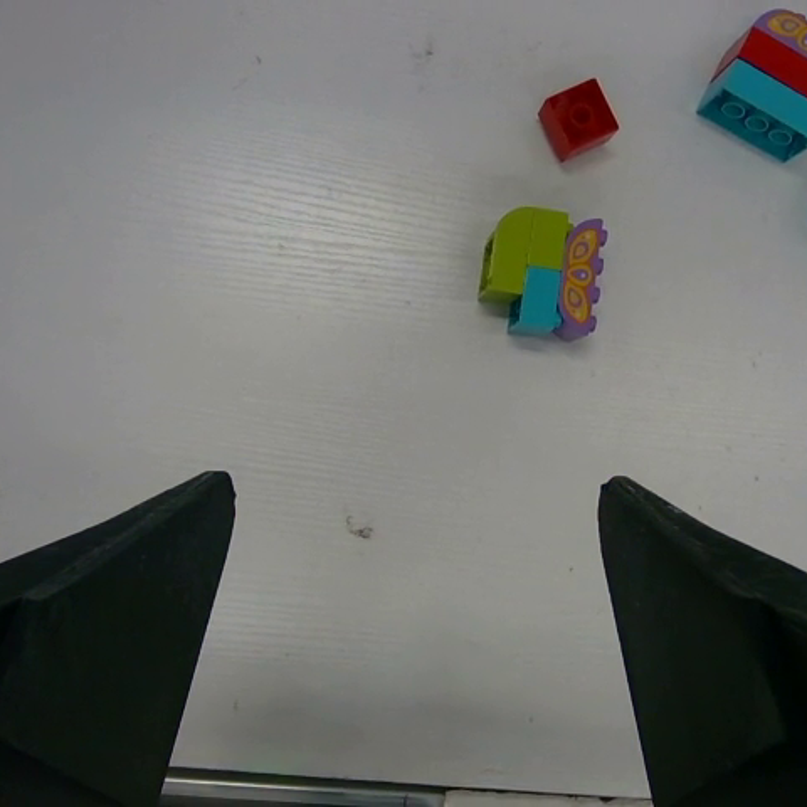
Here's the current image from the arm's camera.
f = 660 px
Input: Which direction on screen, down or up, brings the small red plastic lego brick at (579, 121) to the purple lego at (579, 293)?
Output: down
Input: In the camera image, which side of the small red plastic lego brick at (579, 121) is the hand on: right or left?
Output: left
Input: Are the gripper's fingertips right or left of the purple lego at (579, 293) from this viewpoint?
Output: left
